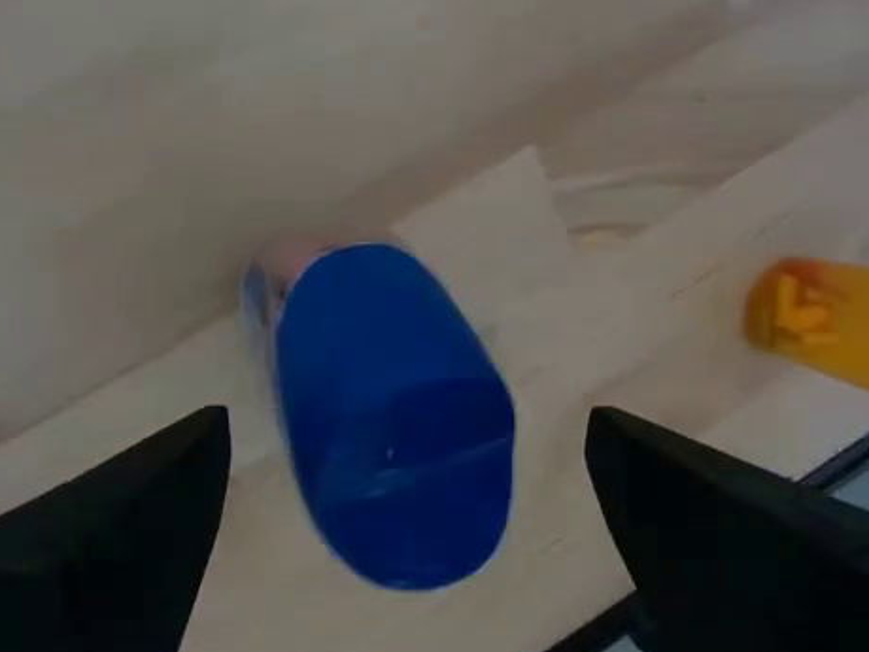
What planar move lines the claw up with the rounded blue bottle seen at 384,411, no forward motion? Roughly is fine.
left: 6 mm, then up: 8 mm
